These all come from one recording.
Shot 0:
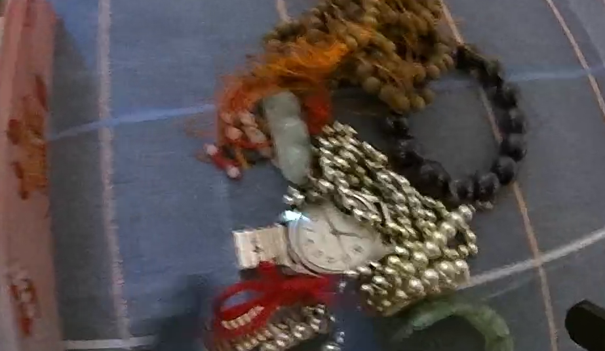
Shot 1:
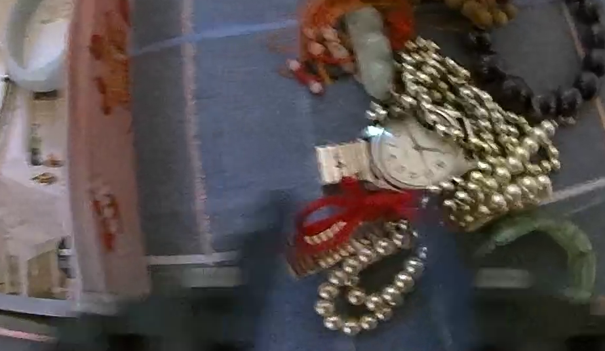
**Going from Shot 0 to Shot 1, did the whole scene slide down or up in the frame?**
up

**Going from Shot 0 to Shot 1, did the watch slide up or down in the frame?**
up

